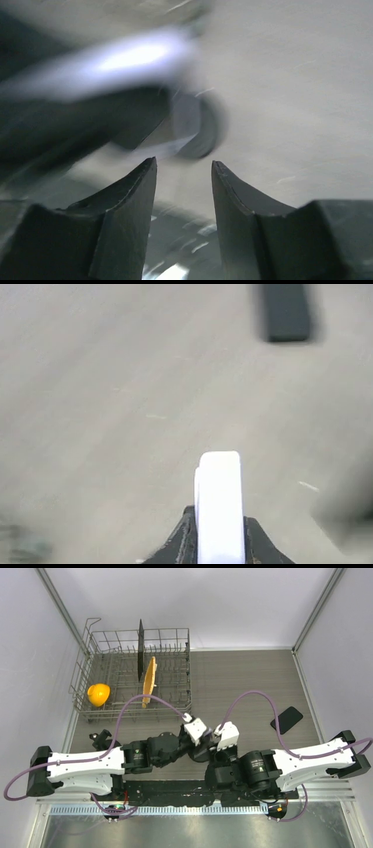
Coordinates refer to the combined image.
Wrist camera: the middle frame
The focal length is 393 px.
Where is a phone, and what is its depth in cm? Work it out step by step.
Position in the image: (286, 302)
Opposite edges: (260, 305), (309, 299)
Apparent size = √((309 − 260)² + (305 − 299)²) = 49 px
Real size ≈ 6.8 cm
Distance = focal length × real size / apparent size = 393 × 6.8 / 49 = 54.5 cm
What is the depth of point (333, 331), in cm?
50.9
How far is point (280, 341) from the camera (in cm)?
50.2
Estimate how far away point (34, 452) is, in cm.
43.4
